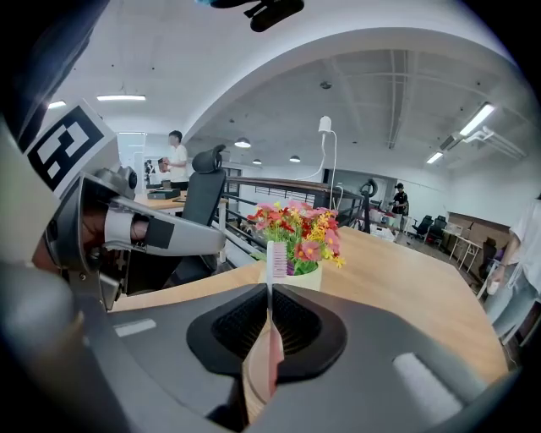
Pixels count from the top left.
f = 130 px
Which has the lower depth value, the pink-and-white toothbrush at x=276, y=265 or pixel x=301, y=211?
=> pink-and-white toothbrush at x=276, y=265
Is it the case that pixel x=326, y=197 lies farther from the camera than pixel x=195, y=128? Reply YES or NO.
=> NO
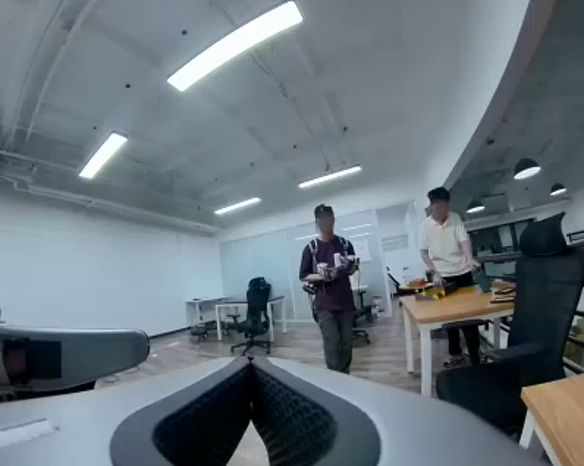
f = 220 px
Is it the case that pixel x=228, y=251 lies farther from the camera than pixel x=269, y=59? Reply YES or NO.
=> YES
